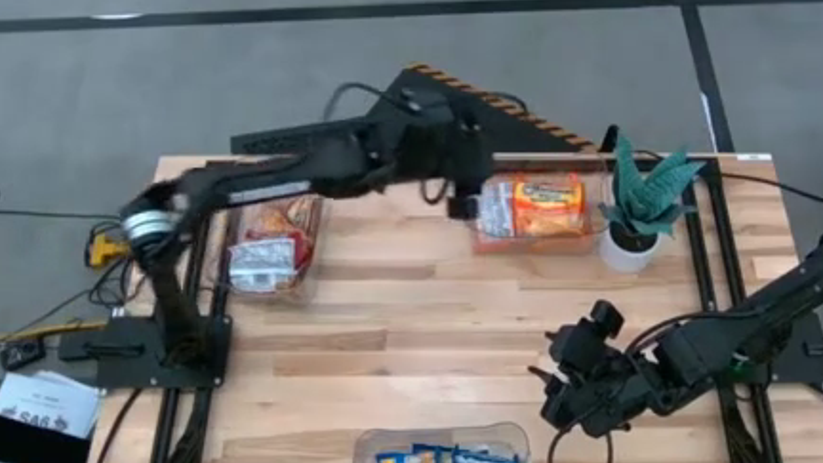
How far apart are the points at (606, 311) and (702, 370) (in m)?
0.175
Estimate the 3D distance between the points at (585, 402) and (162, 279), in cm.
54.6
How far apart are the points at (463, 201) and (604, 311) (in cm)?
24.8
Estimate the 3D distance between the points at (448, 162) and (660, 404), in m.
0.405
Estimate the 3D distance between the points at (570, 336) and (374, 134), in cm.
35.5
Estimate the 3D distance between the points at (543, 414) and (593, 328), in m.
0.135
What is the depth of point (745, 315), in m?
0.669
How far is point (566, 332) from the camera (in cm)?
76.5
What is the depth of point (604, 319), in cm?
81.7
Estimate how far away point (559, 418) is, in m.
0.777
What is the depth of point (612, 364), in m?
0.760
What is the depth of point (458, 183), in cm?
88.0
